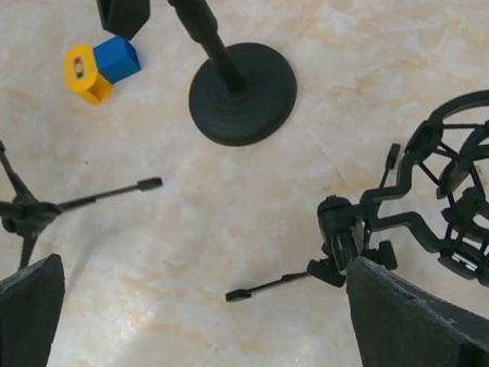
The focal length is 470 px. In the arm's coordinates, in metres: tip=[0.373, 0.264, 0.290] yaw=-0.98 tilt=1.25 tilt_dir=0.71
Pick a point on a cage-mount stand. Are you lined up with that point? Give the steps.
Cage-mount stand: pixel (338, 228)
Spot straight below the gripper: (314, 339)
Offset right in the picture ≈ 0.038 m
Offset up in the picture ≈ 0.032 m
Picture right, in the arm's axes = (cos(yaw), sin(yaw)) = (cos(-0.98), sin(-0.98)) = (0.557, -0.830)
Picture up, in the arm's axes = (-sin(yaw), cos(yaw)) = (0.830, 0.557)
Move = offset right × picture right + offset up × picture up = 0.038 × (0.557, -0.830) + 0.032 × (0.830, 0.557) = (0.048, -0.014) m
New position = tip + move = (0.373, 0.264) + (0.048, -0.014) = (0.421, 0.250) m
Distance to move = √(0.048² + (-0.014)²) = 0.050 m
Lined up (within 0.02 m)? 0.050 ≥ 0.02, so no
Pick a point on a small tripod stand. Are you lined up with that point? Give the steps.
Small tripod stand: pixel (22, 213)
Spot straight below the gripper: (314, 339)
Offset right in the picture ≈ -0.245 m
Offset up in the picture ≈ 0.109 m
Picture right, in the arm's axes = (cos(yaw), sin(yaw)) = (cos(-0.98), sin(-0.98)) = (0.557, -0.830)
Picture up, in the arm's axes = (-sin(yaw), cos(yaw)) = (0.830, 0.557)
Move = offset right × picture right + offset up × picture up = -0.245 × (0.557, -0.830) + 0.109 × (0.830, 0.557) = (-0.046, 0.264) m
New position = tip + move = (0.373, 0.264) + (-0.046, 0.264) = (0.327, 0.528) m
Distance to move = √((-0.046)² + 0.264²) = 0.268 m
Lined up (within 0.02 m)? 0.268 ≥ 0.02, so no
